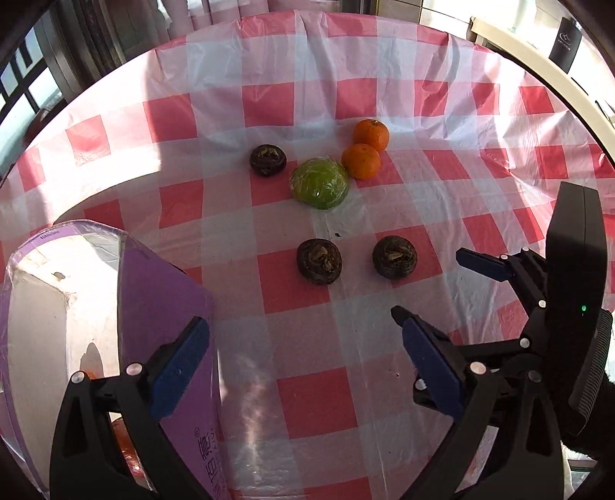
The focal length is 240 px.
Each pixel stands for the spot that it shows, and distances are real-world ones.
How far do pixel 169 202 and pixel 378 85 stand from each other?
11.23 inches

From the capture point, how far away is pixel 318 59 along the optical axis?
0.186m

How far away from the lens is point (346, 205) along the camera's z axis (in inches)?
9.25

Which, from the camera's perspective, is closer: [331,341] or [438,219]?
[331,341]

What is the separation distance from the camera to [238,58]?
0.165 meters

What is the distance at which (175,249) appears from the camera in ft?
0.726

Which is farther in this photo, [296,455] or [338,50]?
[338,50]

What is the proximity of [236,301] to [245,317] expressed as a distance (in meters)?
0.016

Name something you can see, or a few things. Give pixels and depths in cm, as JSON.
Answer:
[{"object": "purple box", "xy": [165, 304], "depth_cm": 11.6}]

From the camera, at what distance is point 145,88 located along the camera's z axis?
0.150 meters

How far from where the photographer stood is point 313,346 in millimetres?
182

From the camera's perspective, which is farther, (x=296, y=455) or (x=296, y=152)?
(x=296, y=152)

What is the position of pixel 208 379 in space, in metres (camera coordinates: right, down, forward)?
(-0.078, 0.101, 0.159)

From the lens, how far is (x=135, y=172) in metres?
0.214

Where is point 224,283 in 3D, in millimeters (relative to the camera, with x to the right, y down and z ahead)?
(-75, 27, 206)

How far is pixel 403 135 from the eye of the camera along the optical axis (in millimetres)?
275

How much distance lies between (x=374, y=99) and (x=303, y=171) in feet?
0.470

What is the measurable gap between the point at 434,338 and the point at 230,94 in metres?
0.263
